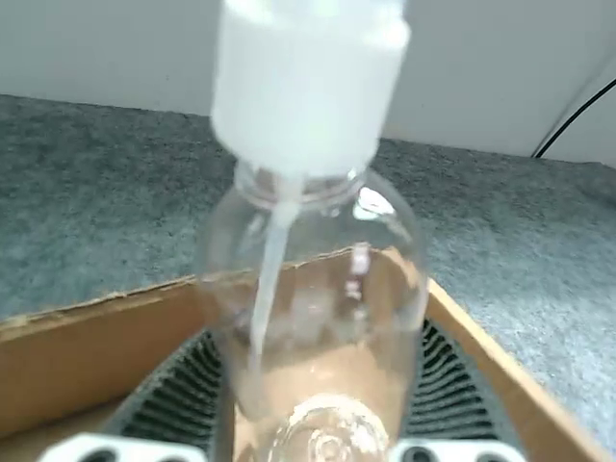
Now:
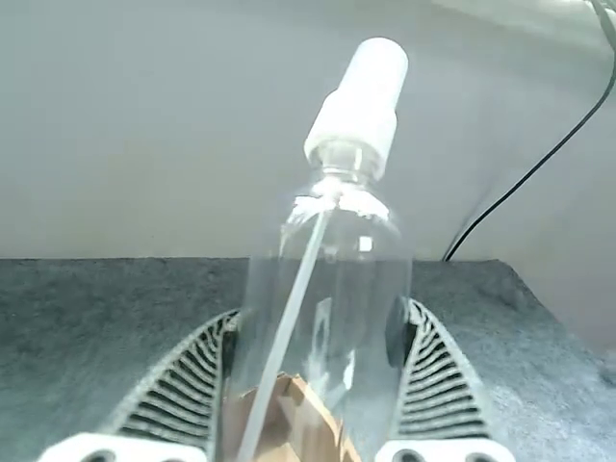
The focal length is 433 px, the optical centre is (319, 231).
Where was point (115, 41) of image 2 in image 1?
out of view
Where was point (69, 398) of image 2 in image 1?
[46, 253]
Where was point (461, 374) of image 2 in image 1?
on the gripper
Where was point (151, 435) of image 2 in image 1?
on the gripper
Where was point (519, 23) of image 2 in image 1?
out of view
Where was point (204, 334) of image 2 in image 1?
on the gripper
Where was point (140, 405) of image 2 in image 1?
on the gripper
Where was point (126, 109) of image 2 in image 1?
out of view
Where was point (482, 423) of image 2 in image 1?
on the gripper
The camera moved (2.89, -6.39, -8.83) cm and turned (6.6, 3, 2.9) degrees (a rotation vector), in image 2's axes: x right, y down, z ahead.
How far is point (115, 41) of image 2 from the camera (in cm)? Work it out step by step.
Same point in image 1: out of view, so can't triangulate
Depth ≈ 28.2 cm
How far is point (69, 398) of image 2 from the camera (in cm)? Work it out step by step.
Same point in image 1: (46, 253)
Lens distortion: small
Without the rotation = (46, 253) rotated by (-6.6, -3, -2.9) degrees = (12, 320)
Disparity in y = 320 − 398 = -78 px
Pixels from centre = 320 − 231 = 89 px
Depth = (focal length × move down − pixels from centre × move ahead) ÷ disparity = (433 × (-6.39) − 89 × (-8.83)) ÷ (-78) = (-2766.87 − (-785.87)) ÷ (-78) = -1981 ÷ (-78) = 25.4 cm
